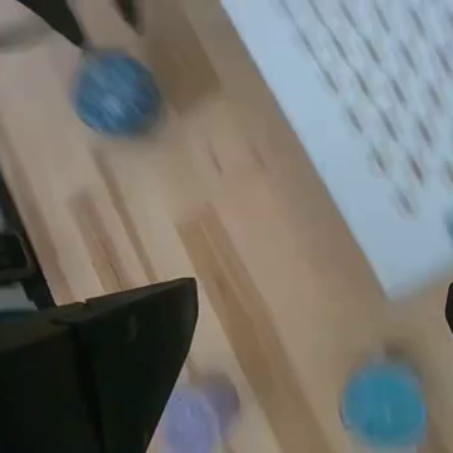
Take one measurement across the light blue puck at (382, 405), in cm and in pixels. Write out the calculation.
Real size ≈ 4.8 cm
Opposite edges: (342, 405), (424, 405)
Size in the image = 424 − 342 = 82 px
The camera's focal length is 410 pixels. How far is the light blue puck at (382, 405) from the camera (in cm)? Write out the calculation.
Depth = focal length × real size ÷ size in the image = 410 × 4.8 ÷ 82 = 24.0 cm
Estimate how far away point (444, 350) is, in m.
0.267
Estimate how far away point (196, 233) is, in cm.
32.6
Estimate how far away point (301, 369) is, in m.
0.296
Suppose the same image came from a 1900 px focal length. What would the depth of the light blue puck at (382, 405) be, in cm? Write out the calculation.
Depth = focal length × real size ÷ size in the image = 1900 × 4.8 ÷ 82 = 111.2 cm
